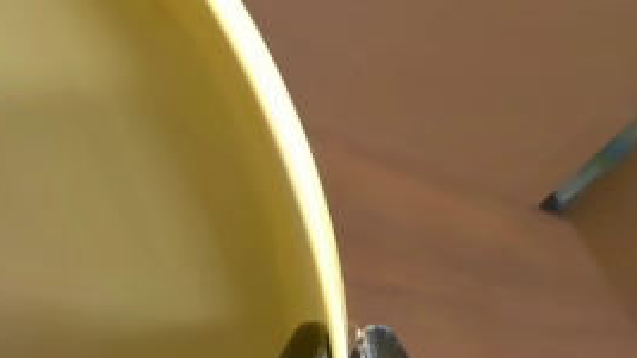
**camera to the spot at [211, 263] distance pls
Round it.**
approx. 11cm

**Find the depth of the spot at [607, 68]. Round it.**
approx. 82cm

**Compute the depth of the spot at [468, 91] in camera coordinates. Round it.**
approx. 78cm

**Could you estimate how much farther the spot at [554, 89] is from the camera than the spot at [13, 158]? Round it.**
approx. 69cm

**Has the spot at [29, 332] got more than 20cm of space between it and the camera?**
no

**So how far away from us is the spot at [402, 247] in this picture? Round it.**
approx. 69cm

